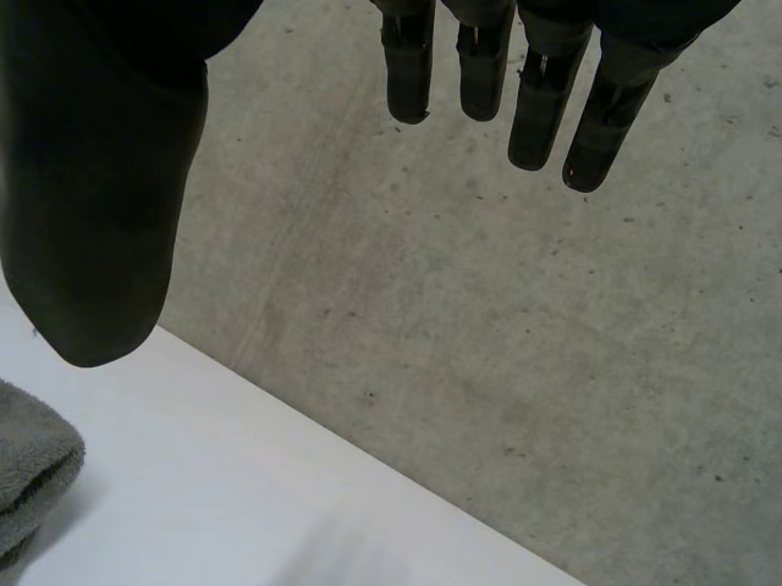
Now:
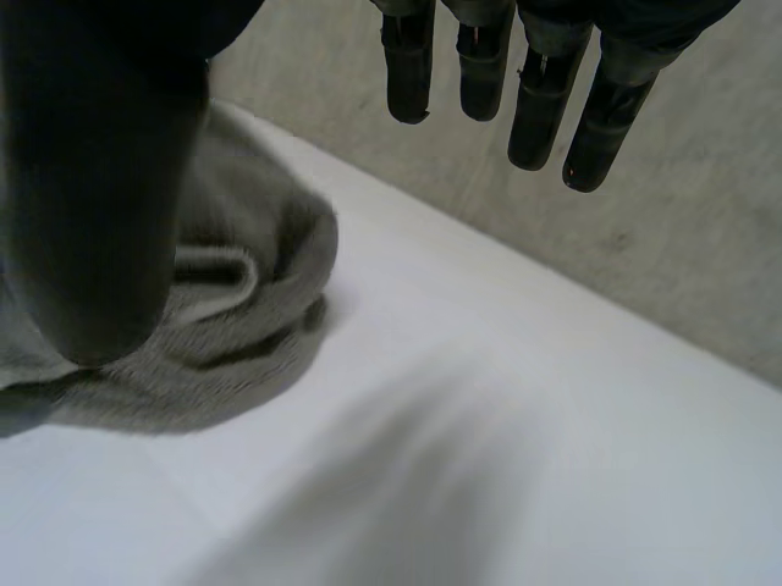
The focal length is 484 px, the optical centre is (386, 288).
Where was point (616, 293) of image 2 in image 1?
[368, 443]
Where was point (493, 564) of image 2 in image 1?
out of view
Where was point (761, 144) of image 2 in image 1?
[463, 331]
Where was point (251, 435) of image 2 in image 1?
out of view
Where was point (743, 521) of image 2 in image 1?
out of view
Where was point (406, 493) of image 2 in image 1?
out of view
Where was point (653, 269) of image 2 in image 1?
[395, 423]
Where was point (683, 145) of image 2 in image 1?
[413, 325]
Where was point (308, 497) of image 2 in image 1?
out of view
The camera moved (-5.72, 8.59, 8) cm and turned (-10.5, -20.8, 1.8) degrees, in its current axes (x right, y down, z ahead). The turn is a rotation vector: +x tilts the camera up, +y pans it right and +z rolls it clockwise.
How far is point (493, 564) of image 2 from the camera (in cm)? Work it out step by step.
Same point in image 1: out of view, so can't triangulate
Estimated depth: about 28.2 cm
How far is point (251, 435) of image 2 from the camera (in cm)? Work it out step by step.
Same point in image 1: out of view, so can't triangulate
Estimated depth: about 31.1 cm
